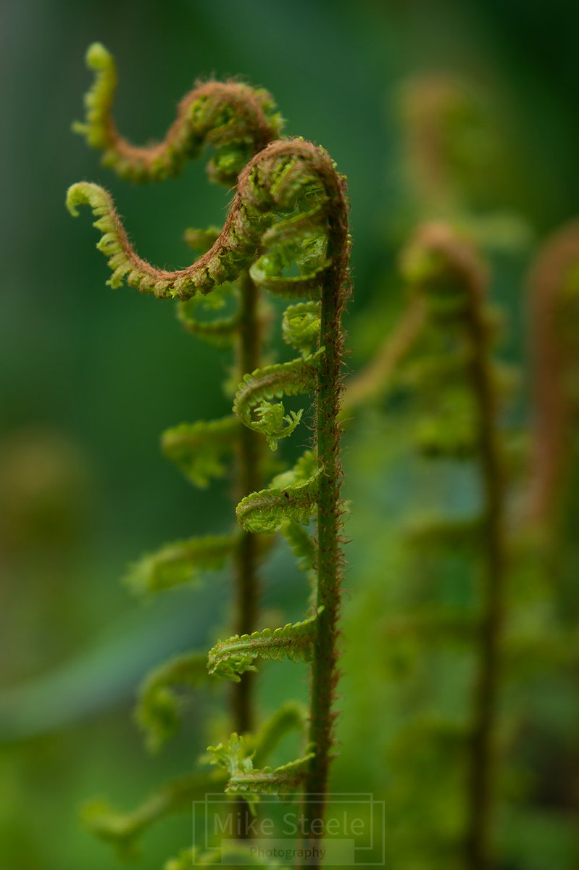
Question: does the fern stem at (330, 512) sit closer to the lens than pixel (450, 262) does
Yes or no?
Answer: Yes

Question: Straight-line distance, pixel (284, 240) to the fern stem at (330, 512)? (in cm)
Answer: Around 6.0 centimeters, point to point.

Question: Compute the depth of pixel (284, 240) in camera coordinates. (in cm)
Answer: Depth: 31.7 centimeters.

Question: Is it more than 20 centimeters from the camera to pixel (309, 236)? Yes or no?
Answer: Yes

Question: Distance from camera to pixel (237, 106): does it exceed 73 centimeters? Yes or no?
Answer: No

Question: how far between pixel (309, 236) and pixel (450, 262)
(in cm)
Answer: roughly 15.9 centimeters

